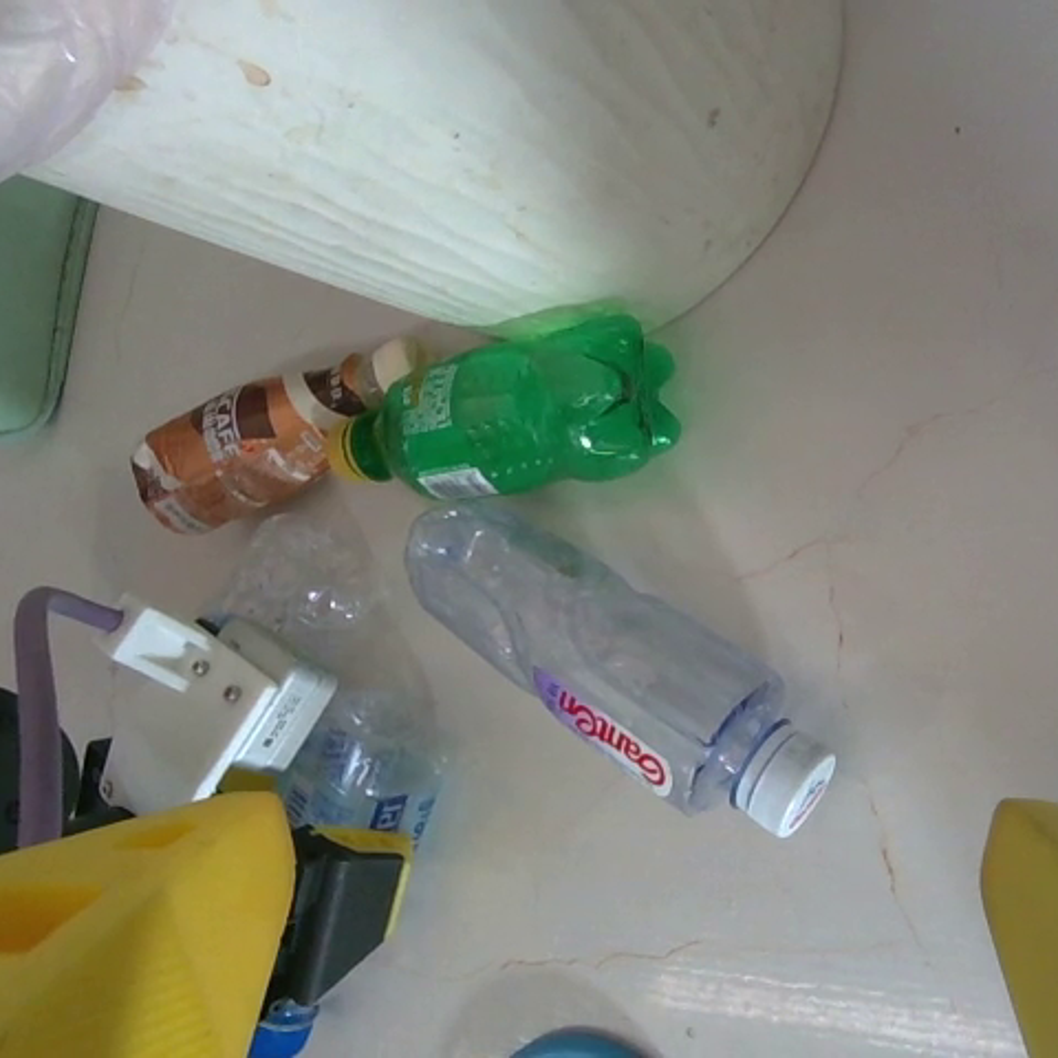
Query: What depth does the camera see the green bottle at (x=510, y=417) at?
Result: That's 31.6 cm.
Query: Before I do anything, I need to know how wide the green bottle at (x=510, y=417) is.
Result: My estimate is 5.6 cm.
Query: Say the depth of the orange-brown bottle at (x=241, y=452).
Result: The depth is 40.5 cm.
